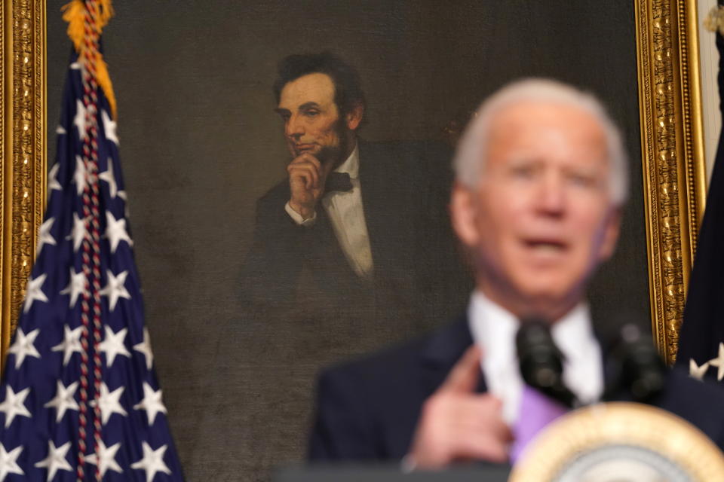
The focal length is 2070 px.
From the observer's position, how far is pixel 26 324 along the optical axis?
10.9 m

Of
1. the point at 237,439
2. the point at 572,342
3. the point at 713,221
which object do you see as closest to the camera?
the point at 572,342

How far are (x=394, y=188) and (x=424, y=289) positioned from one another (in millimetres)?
670

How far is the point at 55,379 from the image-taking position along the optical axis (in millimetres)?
10766

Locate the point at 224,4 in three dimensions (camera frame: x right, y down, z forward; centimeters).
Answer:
(-86, -149, 1298)

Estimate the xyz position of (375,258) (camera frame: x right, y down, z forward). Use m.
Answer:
(0.08, 0.11, 12.36)

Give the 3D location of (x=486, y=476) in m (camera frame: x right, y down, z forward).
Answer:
(0.20, 0.38, 3.35)

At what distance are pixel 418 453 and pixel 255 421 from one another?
8.26 meters

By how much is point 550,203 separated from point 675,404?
47 cm

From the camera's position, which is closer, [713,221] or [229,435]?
[713,221]

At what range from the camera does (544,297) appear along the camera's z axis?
4.18m

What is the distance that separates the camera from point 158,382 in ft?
37.1

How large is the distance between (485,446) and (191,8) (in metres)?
9.52

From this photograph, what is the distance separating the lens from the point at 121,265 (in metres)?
11.1

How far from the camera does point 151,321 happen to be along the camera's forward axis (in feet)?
39.9

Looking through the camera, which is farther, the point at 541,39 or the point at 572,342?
the point at 541,39

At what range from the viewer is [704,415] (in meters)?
4.15

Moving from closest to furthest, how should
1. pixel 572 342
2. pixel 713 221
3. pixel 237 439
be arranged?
pixel 572 342
pixel 713 221
pixel 237 439

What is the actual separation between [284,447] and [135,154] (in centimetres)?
206

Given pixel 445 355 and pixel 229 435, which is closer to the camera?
pixel 445 355

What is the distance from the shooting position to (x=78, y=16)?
11.1 m

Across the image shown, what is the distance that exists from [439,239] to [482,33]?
141cm

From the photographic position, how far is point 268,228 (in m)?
12.4
